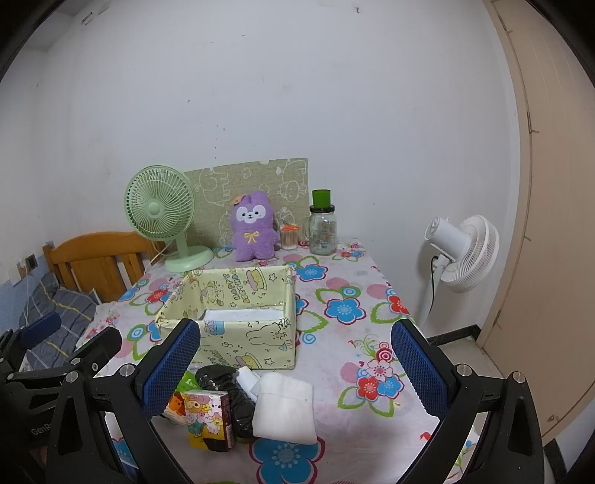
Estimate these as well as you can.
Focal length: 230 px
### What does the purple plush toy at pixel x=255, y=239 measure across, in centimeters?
Probably around 12.6cm.

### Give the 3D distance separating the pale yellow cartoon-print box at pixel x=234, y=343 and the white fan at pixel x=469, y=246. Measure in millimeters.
That's roughly 752mm.

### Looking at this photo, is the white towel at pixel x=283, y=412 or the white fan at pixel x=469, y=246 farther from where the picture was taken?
The white fan lies farther out.

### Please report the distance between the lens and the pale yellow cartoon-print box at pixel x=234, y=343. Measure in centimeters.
Around 28.1cm.

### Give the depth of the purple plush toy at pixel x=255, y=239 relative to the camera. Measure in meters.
Somewhere near 0.654m.

